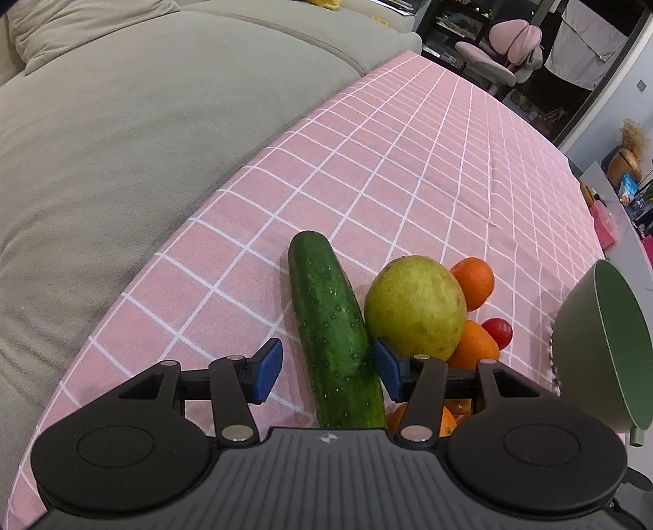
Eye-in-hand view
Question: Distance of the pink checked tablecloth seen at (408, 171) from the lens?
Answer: ~31.9 cm

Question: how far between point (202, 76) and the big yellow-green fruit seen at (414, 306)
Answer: ~38.4 cm

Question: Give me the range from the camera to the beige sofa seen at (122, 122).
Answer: ~23.4 cm

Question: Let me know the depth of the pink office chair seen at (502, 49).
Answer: ~146.3 cm

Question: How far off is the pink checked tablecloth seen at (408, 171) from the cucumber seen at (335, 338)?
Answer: ~23.5 cm

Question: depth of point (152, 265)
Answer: ~18.2 cm

